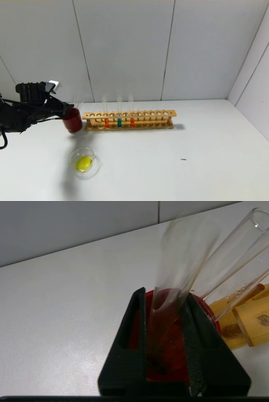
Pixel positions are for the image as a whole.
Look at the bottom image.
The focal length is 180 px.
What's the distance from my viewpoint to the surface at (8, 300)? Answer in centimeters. Its depth is about 27.7 centimeters.
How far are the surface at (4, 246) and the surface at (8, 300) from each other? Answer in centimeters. Roughly 7.9 centimeters.
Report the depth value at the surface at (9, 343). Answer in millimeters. Its depth is about 254 millimeters.
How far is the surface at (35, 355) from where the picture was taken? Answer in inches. The surface at (35, 355) sits about 9.6 inches away.
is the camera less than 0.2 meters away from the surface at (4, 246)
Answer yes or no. No
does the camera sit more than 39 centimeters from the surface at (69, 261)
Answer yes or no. No
